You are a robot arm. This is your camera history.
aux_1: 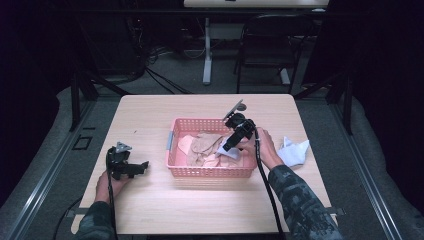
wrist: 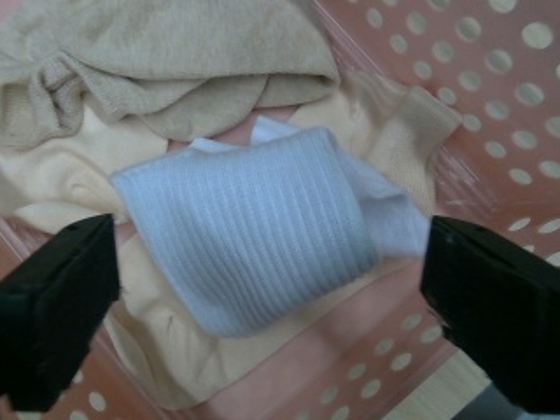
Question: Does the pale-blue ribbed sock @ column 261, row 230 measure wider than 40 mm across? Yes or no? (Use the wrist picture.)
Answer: yes

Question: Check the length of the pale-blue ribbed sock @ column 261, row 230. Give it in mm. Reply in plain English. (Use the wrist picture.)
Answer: Judging from the image, the pale-blue ribbed sock @ column 261, row 230 is about 86 mm long.

